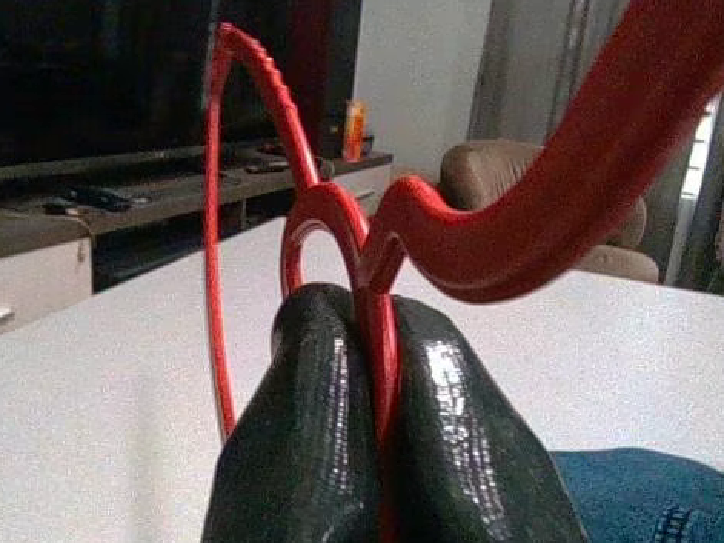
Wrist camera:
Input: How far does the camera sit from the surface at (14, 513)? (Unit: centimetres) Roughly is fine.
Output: 30
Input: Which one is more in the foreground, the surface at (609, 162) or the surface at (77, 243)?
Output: surface at (609, 162)
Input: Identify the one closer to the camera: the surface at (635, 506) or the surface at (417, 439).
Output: surface at (417, 439)
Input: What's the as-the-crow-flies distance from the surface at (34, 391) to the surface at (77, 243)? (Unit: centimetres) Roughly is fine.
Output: 79
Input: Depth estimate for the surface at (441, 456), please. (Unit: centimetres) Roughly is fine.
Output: 6
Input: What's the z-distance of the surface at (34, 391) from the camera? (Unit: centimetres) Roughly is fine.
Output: 40
